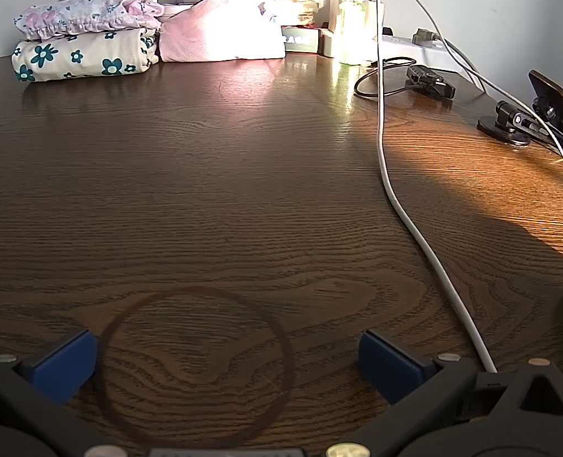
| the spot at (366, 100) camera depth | 40.5 centimetres |
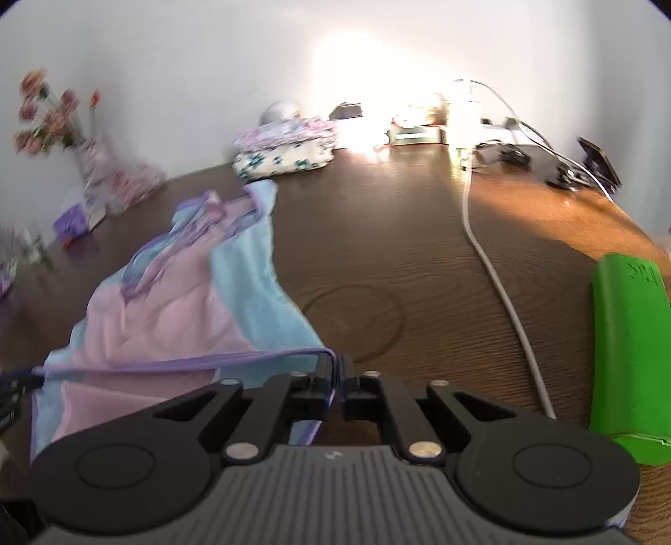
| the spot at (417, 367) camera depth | 18.1 centimetres |
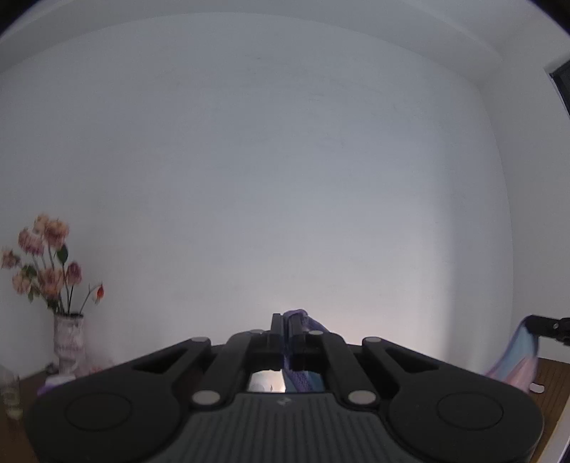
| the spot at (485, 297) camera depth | 97.3 centimetres |
